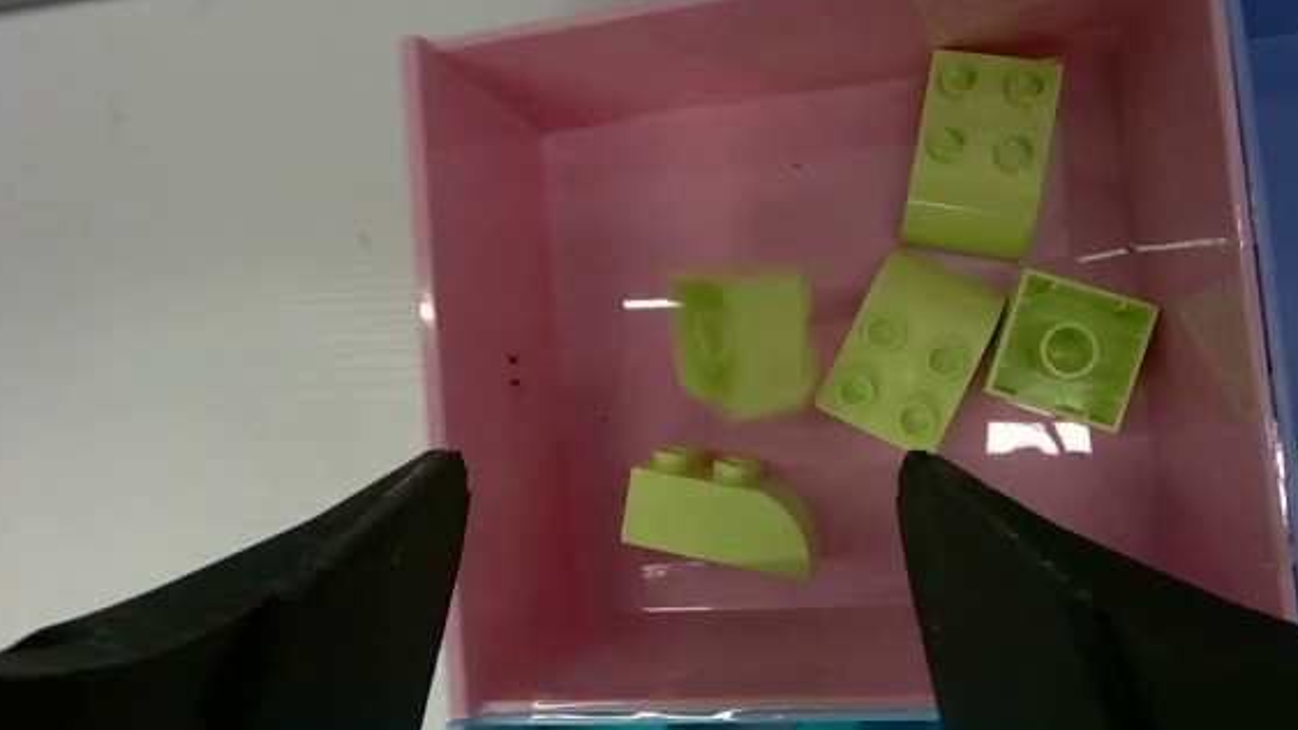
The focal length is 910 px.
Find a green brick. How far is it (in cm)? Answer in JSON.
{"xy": [1072, 343], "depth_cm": 21.6}
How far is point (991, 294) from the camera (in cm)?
22.6
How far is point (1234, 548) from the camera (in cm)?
18.3
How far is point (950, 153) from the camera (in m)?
0.23
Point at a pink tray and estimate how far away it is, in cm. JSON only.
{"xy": [597, 158], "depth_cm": 26.4}
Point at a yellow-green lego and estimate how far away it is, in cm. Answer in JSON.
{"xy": [987, 135], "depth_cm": 22.4}
